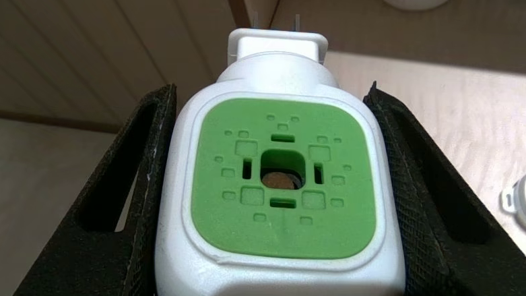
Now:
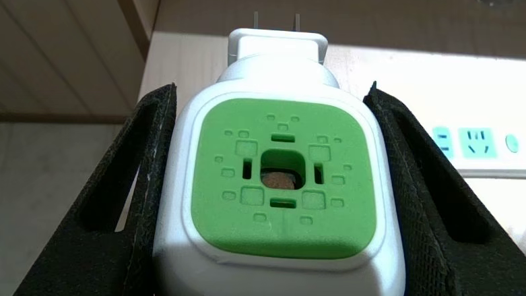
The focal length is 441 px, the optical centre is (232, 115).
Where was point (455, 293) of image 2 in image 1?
on the gripper
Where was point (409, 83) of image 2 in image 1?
out of view
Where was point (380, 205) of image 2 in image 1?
on the gripper
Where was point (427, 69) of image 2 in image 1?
out of view
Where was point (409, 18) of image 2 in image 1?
out of view
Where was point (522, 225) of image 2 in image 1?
out of view
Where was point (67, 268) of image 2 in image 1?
on the gripper
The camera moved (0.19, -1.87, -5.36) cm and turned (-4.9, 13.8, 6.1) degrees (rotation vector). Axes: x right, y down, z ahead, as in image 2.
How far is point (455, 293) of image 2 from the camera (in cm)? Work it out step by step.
In image 1: it moves with the camera, so can't triangulate
Depth by eye: about 6.3 cm
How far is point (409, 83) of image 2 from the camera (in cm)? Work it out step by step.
In image 1: out of view, so can't triangulate
Depth by eye: about 49.1 cm
